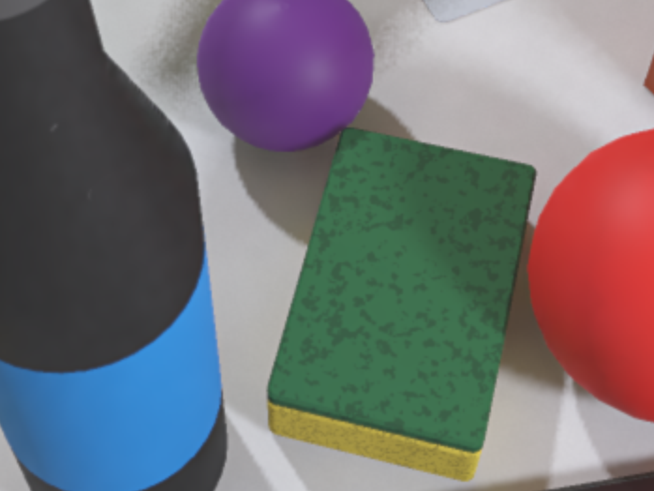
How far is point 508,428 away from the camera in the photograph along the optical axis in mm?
413

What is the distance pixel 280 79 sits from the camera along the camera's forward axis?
41.6cm

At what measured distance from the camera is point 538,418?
16.34 inches

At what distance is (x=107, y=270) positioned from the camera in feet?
0.88

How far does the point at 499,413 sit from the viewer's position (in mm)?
416

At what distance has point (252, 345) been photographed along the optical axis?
42.5cm

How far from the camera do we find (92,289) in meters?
0.27
